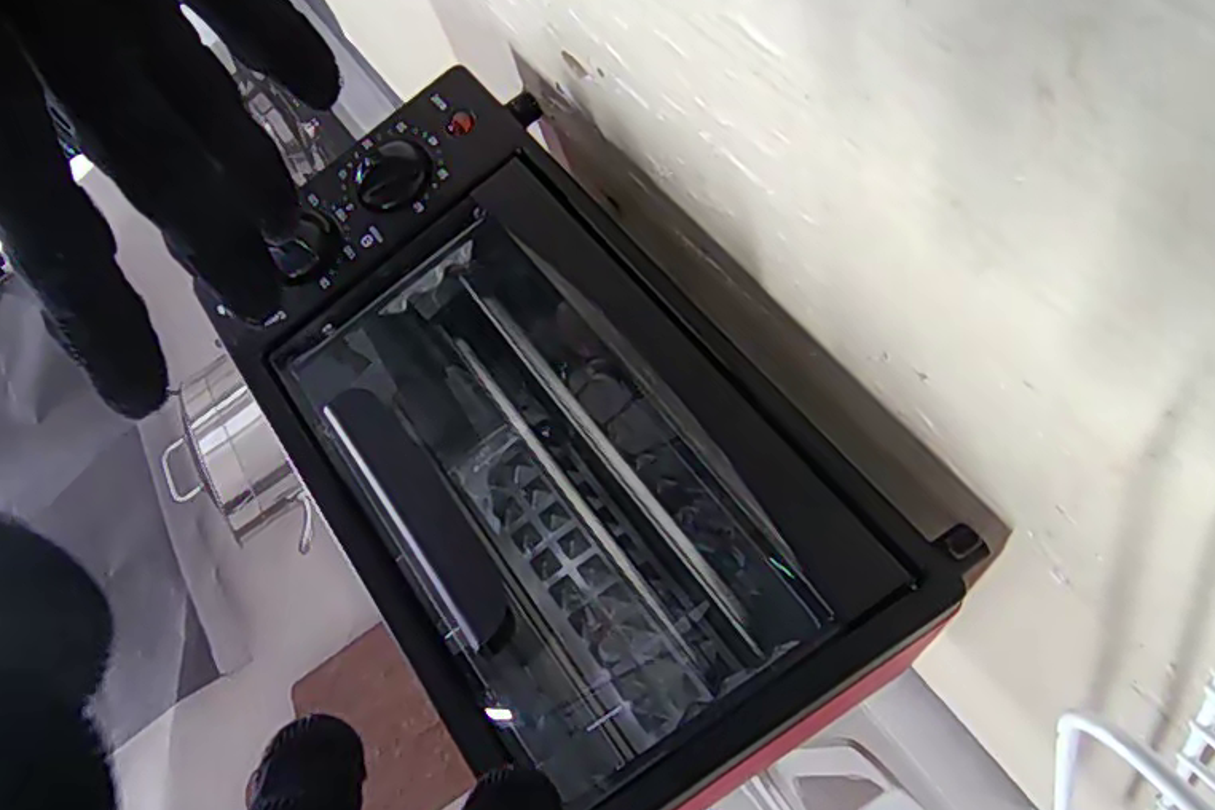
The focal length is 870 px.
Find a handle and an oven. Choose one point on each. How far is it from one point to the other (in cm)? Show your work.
Handle: pixel (396, 466), depth ≈ 34.8 cm
Oven: pixel (651, 578), depth ≈ 31.3 cm
Difference in the image plane ≈ 10.5 cm
Depth difference = 34.8 − 31.3 = 3.5 cm
Total distance = √(difference in the image plane² + depth difference²) = √(10.5² + 3.5²) = 11.1 cm
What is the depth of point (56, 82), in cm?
18.7
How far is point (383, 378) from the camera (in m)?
0.373
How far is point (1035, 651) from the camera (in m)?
0.370
